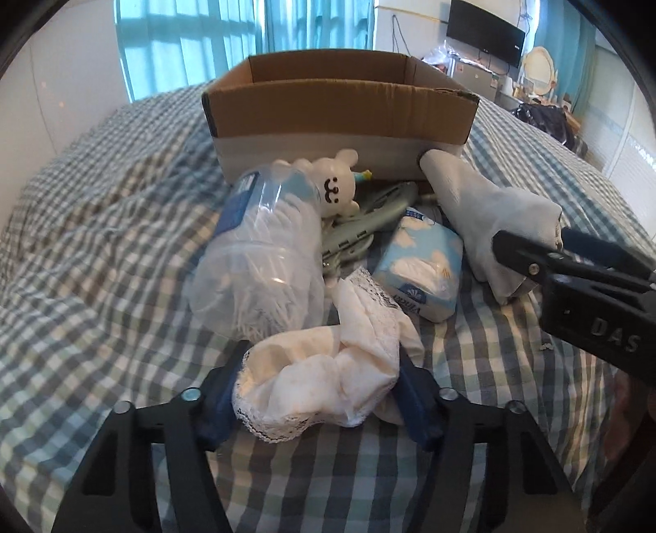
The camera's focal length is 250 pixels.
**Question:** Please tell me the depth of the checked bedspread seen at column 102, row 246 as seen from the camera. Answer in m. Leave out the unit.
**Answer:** 0.161

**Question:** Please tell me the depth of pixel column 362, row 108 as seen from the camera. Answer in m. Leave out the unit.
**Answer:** 0.146

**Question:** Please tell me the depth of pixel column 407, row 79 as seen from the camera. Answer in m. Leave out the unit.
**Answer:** 0.246

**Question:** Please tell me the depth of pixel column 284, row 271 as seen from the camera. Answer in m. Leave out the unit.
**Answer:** 0.102

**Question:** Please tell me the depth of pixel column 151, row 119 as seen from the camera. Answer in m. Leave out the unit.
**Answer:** 0.350

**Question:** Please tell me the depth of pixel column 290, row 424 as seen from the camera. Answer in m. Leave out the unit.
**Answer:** 0.074

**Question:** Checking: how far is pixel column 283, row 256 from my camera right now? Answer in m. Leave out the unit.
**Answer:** 0.104

